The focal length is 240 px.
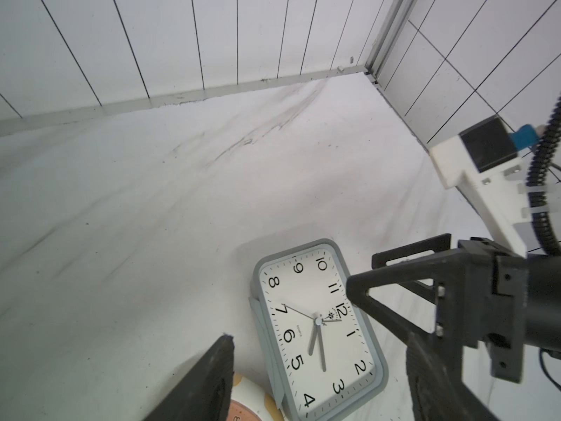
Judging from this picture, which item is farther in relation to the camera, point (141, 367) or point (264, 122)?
point (264, 122)

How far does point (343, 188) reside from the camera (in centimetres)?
33.2

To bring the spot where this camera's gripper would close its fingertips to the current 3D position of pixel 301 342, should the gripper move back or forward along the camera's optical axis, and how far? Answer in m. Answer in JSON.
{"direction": "forward", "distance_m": 0.122}

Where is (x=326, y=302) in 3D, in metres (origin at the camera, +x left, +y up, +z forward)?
(-0.048, -0.086, 0.233)

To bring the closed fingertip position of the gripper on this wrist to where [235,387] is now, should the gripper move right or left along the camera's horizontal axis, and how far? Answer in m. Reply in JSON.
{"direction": "left", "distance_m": 0.049}

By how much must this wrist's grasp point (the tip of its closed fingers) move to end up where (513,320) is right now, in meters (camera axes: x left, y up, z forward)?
(-0.105, -0.002, 0.011)

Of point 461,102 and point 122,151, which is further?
point 461,102

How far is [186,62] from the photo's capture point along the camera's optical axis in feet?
1.181

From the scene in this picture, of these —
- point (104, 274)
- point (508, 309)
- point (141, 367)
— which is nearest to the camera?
point (508, 309)

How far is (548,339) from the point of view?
0.359 ft

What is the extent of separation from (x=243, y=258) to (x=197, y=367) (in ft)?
0.624

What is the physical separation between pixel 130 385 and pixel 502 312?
0.888 feet

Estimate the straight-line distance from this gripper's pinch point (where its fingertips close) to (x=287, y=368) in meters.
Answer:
0.138

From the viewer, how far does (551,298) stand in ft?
0.358

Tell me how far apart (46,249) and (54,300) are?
0.046m

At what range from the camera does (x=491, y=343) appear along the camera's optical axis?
111 millimetres

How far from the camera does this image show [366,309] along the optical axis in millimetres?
150

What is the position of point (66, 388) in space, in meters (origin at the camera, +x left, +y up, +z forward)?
(0.162, -0.128, 0.208)

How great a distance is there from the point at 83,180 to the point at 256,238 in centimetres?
18.5

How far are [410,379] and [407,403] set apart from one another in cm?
21.4

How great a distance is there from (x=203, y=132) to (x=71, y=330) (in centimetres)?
22.9

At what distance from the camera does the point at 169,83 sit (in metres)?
0.370

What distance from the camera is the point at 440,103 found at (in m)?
0.438

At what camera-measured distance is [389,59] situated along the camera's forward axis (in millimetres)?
505

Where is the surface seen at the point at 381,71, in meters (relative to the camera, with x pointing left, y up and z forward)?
(-0.236, 0.304, 0.523)

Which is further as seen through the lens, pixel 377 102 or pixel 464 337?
pixel 377 102

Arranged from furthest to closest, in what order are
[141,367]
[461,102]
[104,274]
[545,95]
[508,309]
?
[461,102] > [545,95] > [104,274] > [141,367] > [508,309]
